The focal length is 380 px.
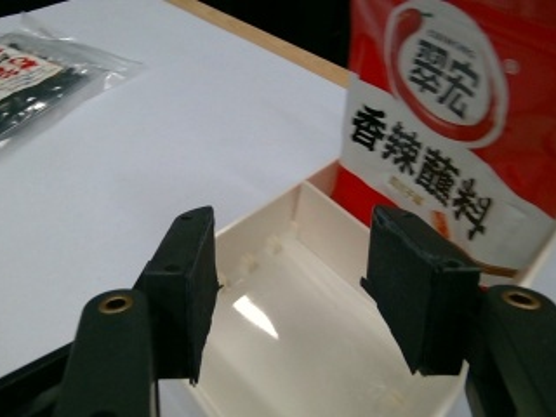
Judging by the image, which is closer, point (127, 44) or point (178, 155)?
point (178, 155)

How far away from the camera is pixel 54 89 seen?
0.391 m

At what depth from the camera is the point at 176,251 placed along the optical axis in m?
0.079

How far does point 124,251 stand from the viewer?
0.921 feet

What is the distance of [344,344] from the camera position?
245 millimetres

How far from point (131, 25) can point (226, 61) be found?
0.173m

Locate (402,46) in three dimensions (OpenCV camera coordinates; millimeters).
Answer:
(64, -84, 198)

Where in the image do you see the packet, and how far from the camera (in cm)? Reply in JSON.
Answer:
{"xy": [466, 112], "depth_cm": 17.5}

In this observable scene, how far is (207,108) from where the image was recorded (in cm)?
41.4

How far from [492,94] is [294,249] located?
0.558 ft

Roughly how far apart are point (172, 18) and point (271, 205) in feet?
1.474

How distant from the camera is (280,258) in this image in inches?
11.14

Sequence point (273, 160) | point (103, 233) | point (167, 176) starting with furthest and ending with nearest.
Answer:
1. point (273, 160)
2. point (167, 176)
3. point (103, 233)

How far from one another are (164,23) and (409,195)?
486 millimetres

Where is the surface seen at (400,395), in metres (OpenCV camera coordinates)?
(0.072, 0.110, 0.224)

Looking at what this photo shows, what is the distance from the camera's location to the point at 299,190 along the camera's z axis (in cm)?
27.2

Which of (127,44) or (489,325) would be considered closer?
(489,325)

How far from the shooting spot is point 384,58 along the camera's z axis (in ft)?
0.699
